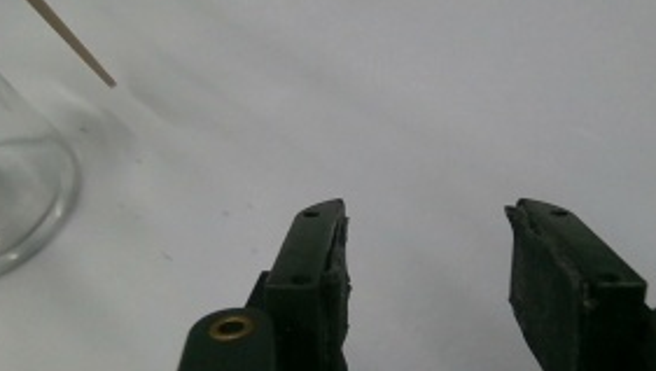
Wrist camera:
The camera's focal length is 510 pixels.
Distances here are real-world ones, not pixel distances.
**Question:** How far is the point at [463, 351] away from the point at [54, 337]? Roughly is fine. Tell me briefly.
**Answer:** Roughly 15 cm in a straight line.

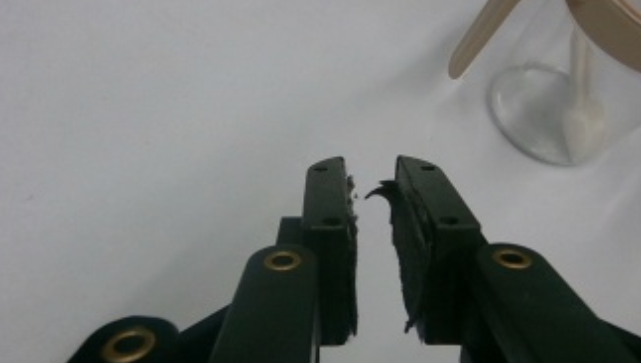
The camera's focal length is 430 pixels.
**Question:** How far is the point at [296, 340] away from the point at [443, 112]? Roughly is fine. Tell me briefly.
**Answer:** Roughly 22 cm in a straight line.

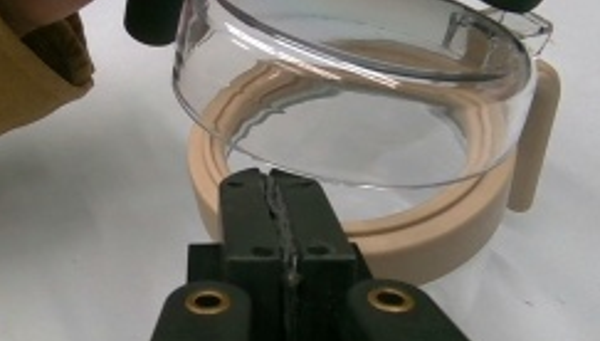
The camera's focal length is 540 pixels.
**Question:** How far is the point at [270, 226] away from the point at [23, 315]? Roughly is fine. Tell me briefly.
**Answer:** Roughly 17 cm in a straight line.

